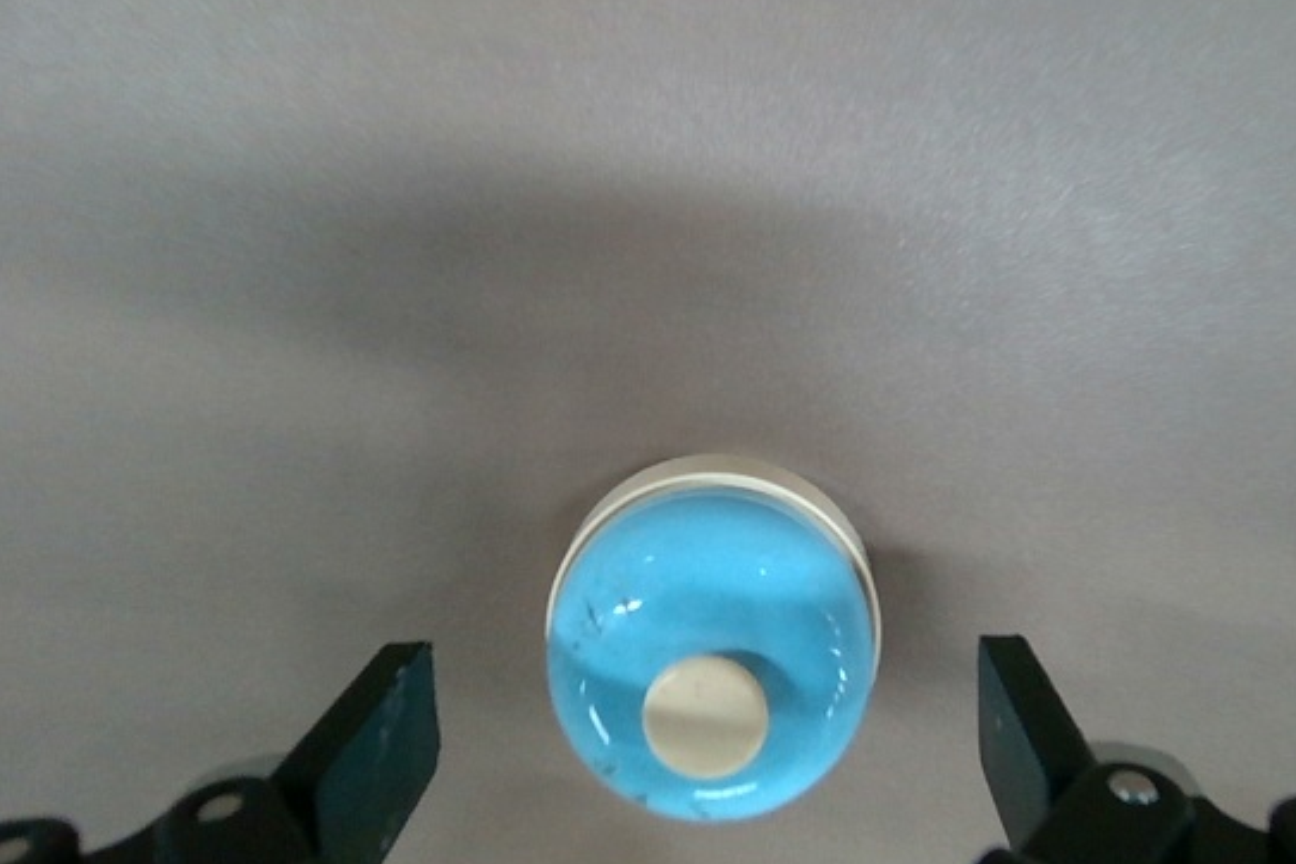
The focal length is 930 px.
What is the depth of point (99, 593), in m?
0.182
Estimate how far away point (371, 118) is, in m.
0.173
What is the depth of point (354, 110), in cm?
17.3
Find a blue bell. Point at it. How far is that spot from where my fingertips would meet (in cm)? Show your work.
Where the fingertips would meet: at (706, 655), depth ≈ 16.4 cm
Blue bell: at (710, 676), depth ≈ 14.3 cm
Ahead = object depth - fingertip depth = 14.3 - 16.4 = -2.1 cm
Right of the fingertips ≈ 0.2 cm
Down from the fingertips ≈ -0.4 cm
Distance = sqrt(ahead^2 + right^2 + down^2) = sqrt((-2.1)^2 + 0.2^2 + (-0.4)^2) = 2.1 cm
